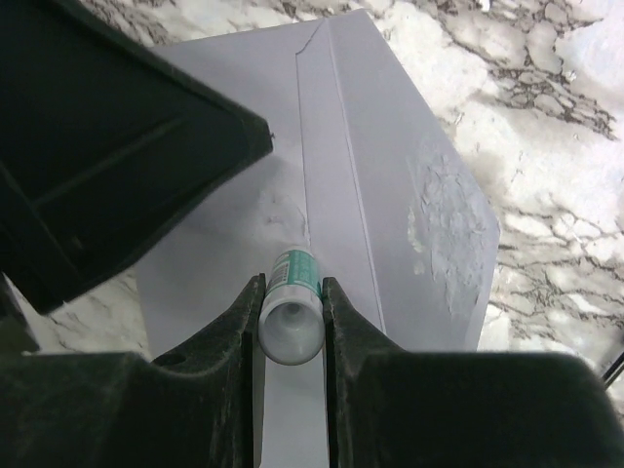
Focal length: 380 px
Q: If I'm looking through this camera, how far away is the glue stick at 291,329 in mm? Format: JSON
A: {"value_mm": 115}
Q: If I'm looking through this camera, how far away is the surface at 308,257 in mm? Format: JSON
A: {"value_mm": 156}
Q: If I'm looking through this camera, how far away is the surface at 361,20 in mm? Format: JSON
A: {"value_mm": 180}
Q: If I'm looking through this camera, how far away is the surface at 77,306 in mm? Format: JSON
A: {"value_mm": 178}
